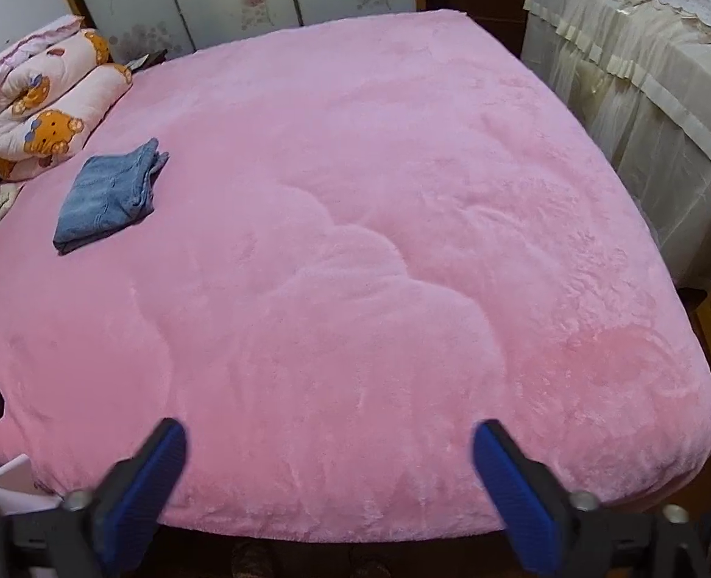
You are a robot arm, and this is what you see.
Q1. I'm trying to tell which is farther from the camera, the spot at pixel 495,27 or the jeans seen at 109,196.
A1. the spot at pixel 495,27

Q2. I'm trying to tell which is farther from the camera, the spot at pixel 205,65 or the spot at pixel 226,458.
A2. the spot at pixel 205,65

Q3. I'm trying to tell which is farther from the camera, the spot at pixel 310,375 or the spot at pixel 193,155.
A3. the spot at pixel 193,155

Q4. I'm trying to tell which is farther from the camera, the spot at pixel 228,2 or the spot at pixel 401,233.
A4. the spot at pixel 228,2

Q5. I want to know how far the jeans seen at 109,196 is from the spot at pixel 310,375. Give it in cm. Write numbers in words.
A5. sixty-two centimetres

